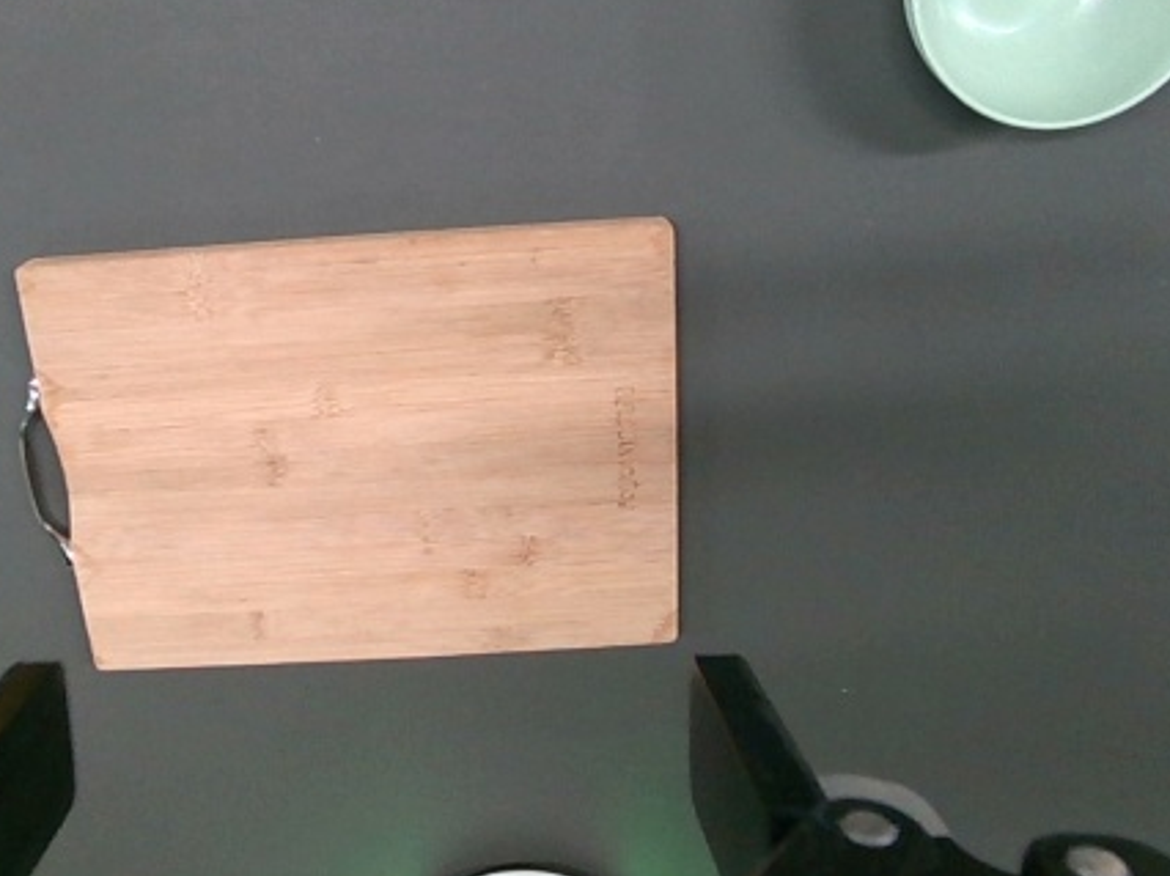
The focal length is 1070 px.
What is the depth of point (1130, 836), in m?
0.635
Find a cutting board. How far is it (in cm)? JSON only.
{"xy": [361, 448], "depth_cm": 55.9}
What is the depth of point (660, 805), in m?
0.633
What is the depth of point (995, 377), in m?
0.553
